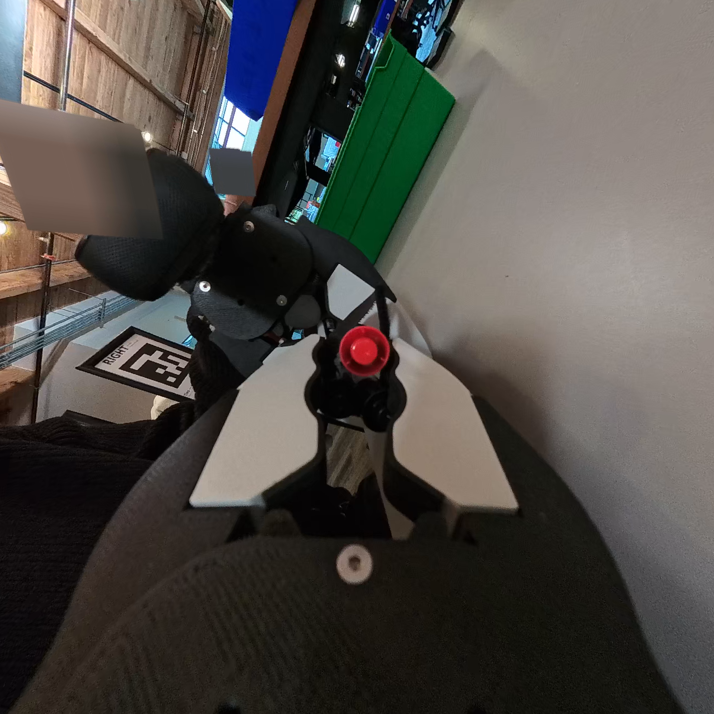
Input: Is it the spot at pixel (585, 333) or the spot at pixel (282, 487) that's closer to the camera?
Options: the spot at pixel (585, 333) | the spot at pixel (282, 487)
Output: the spot at pixel (282, 487)
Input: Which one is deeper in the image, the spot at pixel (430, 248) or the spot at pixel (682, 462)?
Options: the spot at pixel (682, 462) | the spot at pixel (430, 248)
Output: the spot at pixel (430, 248)
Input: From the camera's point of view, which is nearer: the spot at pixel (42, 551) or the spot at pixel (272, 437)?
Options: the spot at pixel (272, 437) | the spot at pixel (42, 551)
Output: the spot at pixel (272, 437)
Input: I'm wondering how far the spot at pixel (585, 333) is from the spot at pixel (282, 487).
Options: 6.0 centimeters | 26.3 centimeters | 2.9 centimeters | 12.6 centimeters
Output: 12.6 centimeters
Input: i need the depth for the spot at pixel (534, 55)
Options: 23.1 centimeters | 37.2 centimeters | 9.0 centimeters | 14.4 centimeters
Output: 23.1 centimeters
